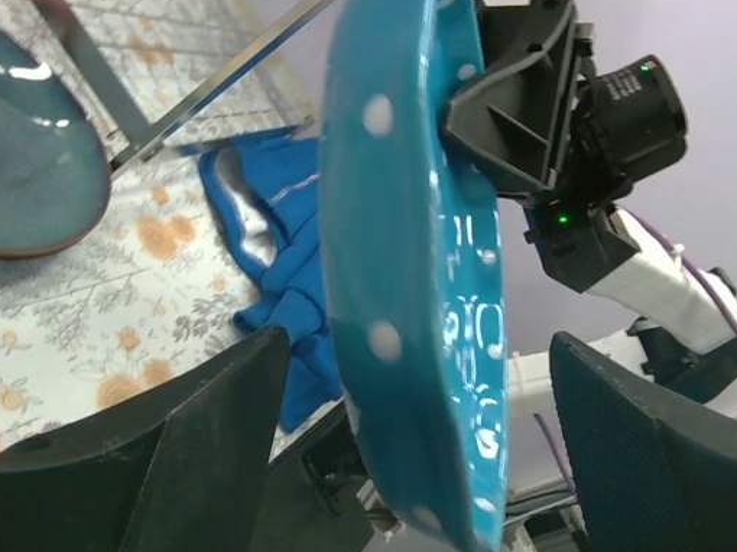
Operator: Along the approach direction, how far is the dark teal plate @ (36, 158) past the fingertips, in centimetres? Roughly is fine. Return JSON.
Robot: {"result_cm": 26}
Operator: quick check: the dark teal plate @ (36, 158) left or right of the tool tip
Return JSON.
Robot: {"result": "left"}
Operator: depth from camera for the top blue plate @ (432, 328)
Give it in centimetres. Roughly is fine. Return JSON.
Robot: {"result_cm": 12}
